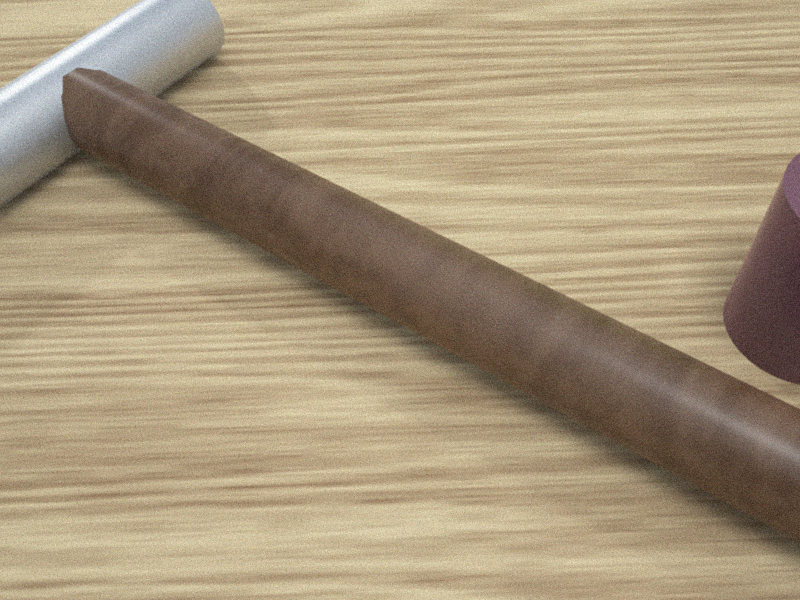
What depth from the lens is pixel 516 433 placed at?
192 mm

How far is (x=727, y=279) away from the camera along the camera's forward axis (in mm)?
220

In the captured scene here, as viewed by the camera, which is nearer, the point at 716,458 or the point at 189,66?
the point at 716,458

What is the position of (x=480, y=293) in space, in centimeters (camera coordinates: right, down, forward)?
(1.8, -0.1, 18.7)

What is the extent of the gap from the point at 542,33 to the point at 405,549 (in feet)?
0.650

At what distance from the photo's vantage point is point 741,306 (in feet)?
0.655

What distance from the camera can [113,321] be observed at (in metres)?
0.215

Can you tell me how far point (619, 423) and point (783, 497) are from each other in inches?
1.34

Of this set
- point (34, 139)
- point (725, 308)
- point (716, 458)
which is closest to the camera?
point (716, 458)

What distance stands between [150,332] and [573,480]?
4.46 inches

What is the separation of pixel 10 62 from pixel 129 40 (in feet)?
0.215

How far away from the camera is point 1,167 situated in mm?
229

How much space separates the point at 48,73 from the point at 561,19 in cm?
17.7

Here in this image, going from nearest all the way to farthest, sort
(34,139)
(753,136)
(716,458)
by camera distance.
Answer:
(716,458) → (34,139) → (753,136)

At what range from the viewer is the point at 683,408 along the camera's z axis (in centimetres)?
16.8

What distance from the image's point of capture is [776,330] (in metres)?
0.191

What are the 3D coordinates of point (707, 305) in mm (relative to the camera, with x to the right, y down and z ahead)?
(81, 1, 214)

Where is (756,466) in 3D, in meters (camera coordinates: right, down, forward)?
(0.071, 0.033, 0.161)

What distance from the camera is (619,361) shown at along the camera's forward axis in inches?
6.84

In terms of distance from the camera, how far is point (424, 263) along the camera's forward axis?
0.193 metres

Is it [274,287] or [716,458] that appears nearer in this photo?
[716,458]

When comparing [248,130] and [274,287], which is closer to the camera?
[274,287]

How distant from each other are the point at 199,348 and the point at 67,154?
0.084 meters
